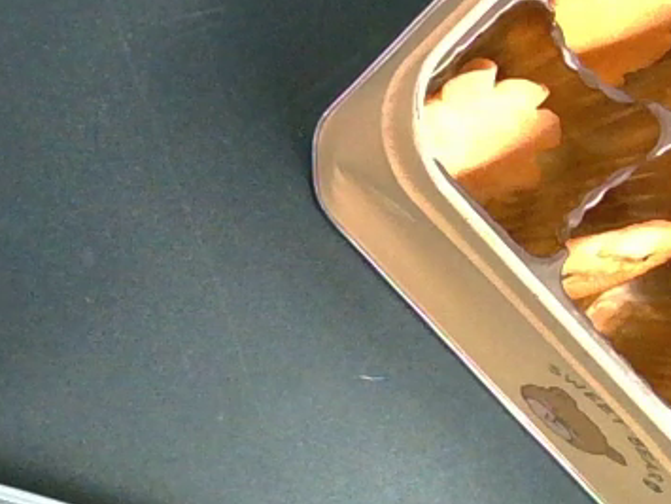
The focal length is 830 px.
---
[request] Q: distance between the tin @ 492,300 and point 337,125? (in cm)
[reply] 5.1 cm
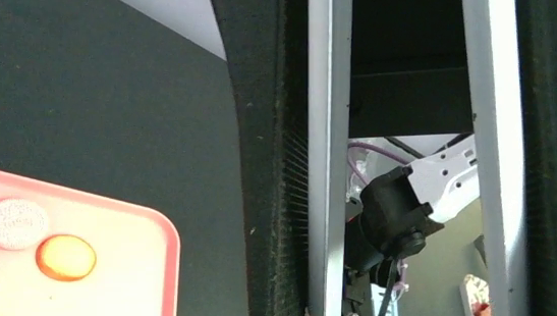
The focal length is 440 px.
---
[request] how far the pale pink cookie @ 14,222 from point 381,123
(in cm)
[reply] 33.2 cm
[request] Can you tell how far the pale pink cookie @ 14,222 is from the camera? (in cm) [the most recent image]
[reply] 36.0 cm
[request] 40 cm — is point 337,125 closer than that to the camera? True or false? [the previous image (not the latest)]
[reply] true
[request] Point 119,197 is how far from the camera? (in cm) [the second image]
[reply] 43.2 cm
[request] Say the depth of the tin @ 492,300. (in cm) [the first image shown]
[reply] 18.1 cm
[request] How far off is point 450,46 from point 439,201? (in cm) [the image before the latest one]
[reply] 2.9 cm
